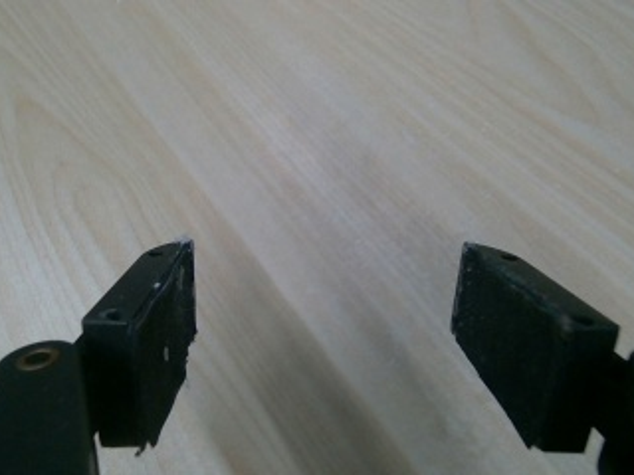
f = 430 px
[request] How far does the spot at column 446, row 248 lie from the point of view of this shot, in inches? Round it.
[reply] 6 inches
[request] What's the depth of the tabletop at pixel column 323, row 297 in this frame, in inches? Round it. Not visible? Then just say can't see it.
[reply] 5 inches
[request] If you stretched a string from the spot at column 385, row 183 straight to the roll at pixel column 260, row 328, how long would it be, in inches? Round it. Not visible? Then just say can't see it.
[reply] can't see it
